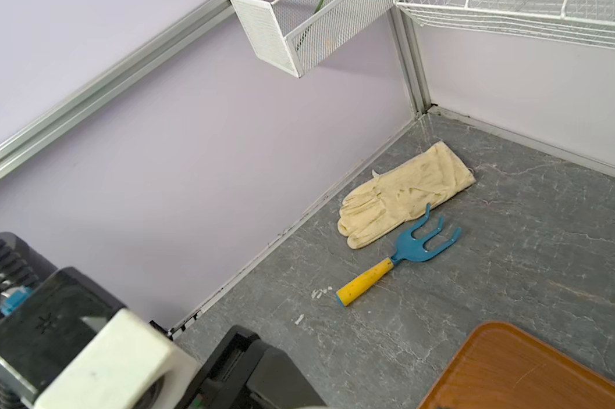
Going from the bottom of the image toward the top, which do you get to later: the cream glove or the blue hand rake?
The cream glove.
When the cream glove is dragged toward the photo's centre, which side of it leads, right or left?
Left.
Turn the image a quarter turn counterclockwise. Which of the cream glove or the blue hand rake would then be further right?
The blue hand rake.
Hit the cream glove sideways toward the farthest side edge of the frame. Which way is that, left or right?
Left.
